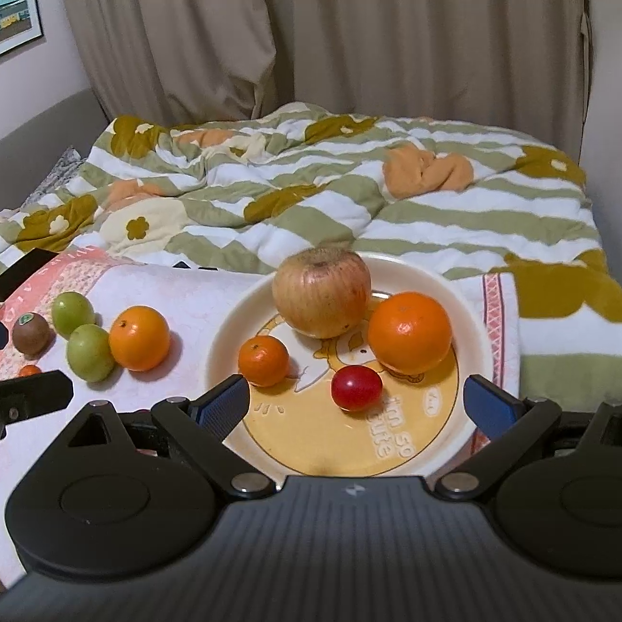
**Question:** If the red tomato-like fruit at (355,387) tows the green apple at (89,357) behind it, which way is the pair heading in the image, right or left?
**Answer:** Right.

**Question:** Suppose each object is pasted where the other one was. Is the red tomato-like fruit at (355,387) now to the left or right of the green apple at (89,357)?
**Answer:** Left.

